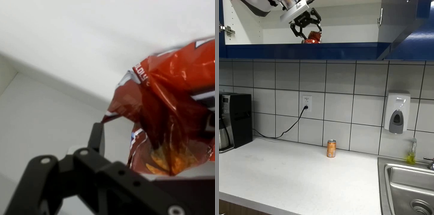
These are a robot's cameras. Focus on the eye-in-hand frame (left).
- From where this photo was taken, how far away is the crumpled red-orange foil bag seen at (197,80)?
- 12.9 cm
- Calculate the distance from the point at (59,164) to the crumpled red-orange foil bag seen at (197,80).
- 9.3 cm
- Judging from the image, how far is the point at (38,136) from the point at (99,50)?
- 26.6 cm
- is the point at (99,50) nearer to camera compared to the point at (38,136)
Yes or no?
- Yes
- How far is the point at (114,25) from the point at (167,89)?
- 6.9 cm
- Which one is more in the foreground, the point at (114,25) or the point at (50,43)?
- The point at (114,25)
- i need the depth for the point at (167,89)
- 14.2 cm
